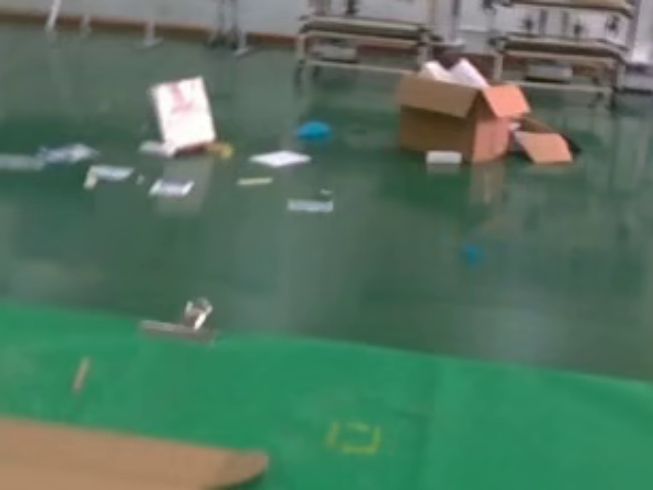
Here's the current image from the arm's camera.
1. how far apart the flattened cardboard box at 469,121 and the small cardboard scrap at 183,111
Measured point to point, the flattened cardboard box at 469,121 and the small cardboard scrap at 183,111 are 144.5 cm apart.
